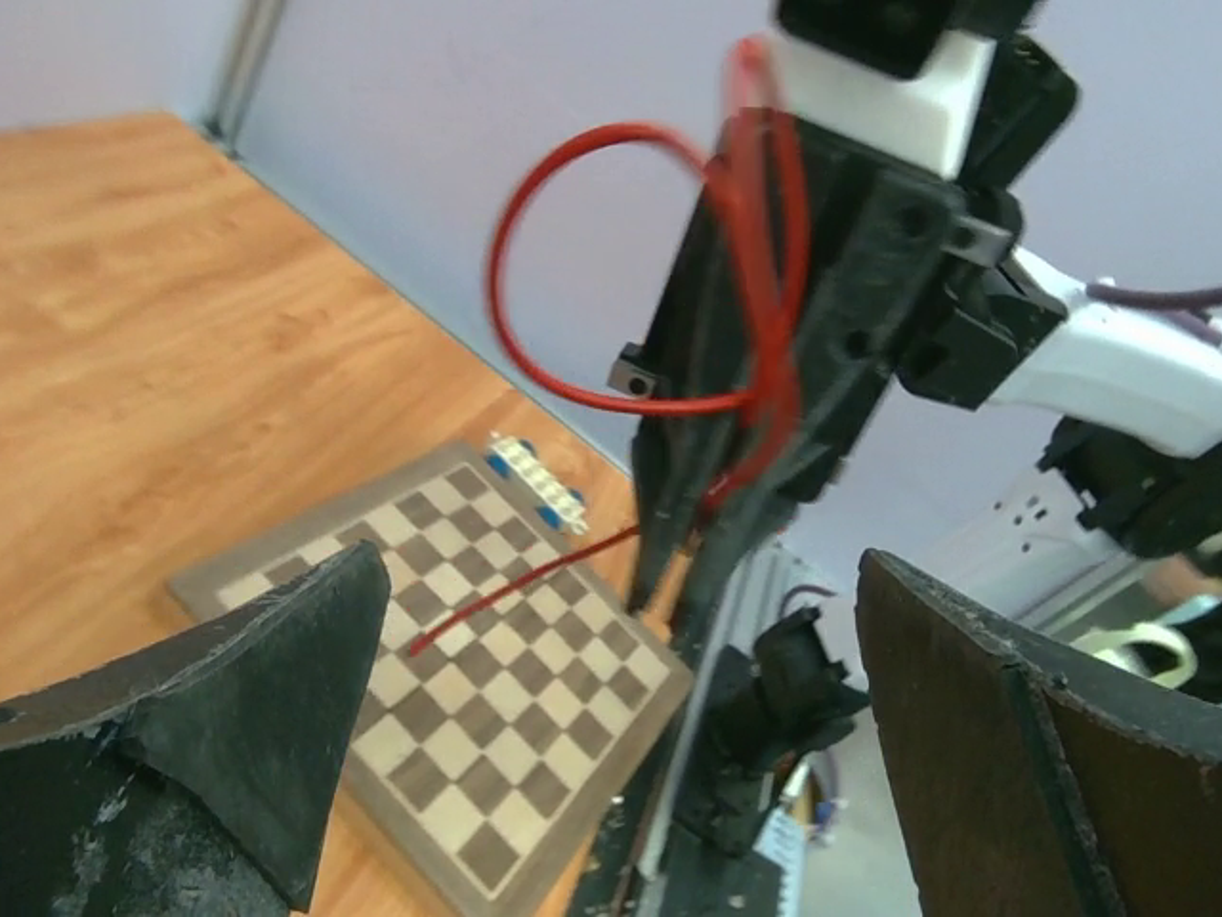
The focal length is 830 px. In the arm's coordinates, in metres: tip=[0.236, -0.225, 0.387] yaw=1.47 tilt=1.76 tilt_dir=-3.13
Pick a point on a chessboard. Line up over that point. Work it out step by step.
Chessboard: pixel (510, 721)
Going straight down, the gripper lands: below the picture
Gap right in the picture: about 0.123 m
Gap up in the picture: about 0.221 m
Picture right, in the arm's axes = (cos(yaw), sin(yaw)) = (cos(1.47), sin(1.47)) = (0.101, 0.995)
Picture up, in the arm's axes = (-sin(yaw), cos(yaw)) = (-0.995, 0.101)
Move = gap right * picture right + gap up * picture up = 0.123 * (0.101, 0.995) + 0.221 * (-0.995, 0.101) = (-0.207, 0.145) m
Target = tip + move = (0.236, -0.225) + (-0.207, 0.145) = (0.029, -0.080) m
Distance to move = sqrt((-0.207)^2 + 0.145^2) = 0.253 m
Lined up before moving (within 0.02 m)? 0.253 >= 0.02, so no
